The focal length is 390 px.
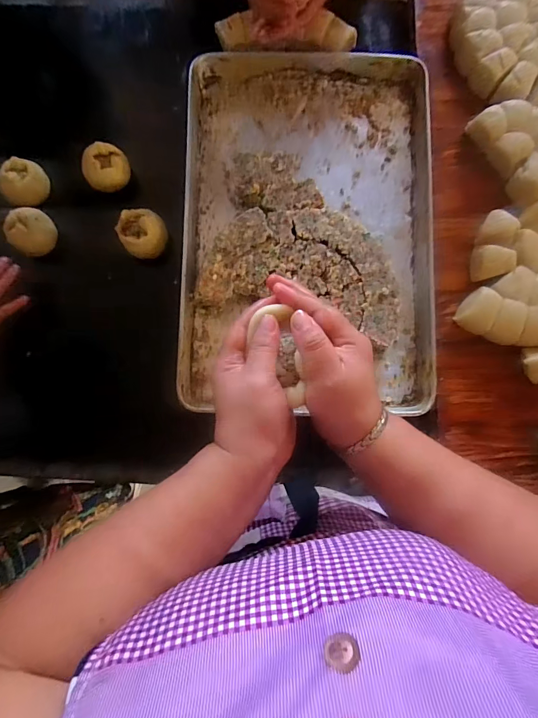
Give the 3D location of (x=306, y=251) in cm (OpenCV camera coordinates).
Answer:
(6.0, -17.2, 61.8)

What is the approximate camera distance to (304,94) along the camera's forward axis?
26.85 inches

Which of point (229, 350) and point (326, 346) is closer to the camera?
point (326, 346)

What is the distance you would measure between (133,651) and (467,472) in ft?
0.86

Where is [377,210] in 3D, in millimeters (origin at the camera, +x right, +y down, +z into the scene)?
(189, -260, 676)

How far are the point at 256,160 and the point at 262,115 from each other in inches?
4.69

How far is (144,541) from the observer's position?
0.27m

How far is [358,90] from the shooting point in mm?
689

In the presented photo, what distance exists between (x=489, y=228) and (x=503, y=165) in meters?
0.11

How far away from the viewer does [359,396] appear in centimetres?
30.0

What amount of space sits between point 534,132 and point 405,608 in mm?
736

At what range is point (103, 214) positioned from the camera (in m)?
0.74

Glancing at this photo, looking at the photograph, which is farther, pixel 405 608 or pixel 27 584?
pixel 27 584

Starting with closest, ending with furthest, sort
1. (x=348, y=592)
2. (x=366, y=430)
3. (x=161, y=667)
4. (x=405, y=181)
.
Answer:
(x=161, y=667) < (x=348, y=592) < (x=366, y=430) < (x=405, y=181)

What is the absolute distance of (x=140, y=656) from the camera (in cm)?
20.2

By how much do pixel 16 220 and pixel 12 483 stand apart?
1.01 metres

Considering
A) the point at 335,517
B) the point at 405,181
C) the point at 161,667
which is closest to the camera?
the point at 161,667

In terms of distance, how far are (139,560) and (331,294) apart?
1.517ft

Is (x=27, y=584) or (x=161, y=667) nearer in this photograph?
(x=161, y=667)

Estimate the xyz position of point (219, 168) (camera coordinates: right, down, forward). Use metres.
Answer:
(-0.087, -0.337, 0.683)

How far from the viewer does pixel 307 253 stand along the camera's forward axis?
618 millimetres

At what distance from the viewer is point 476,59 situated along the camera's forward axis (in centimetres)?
63.6

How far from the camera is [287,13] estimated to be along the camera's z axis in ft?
1.51
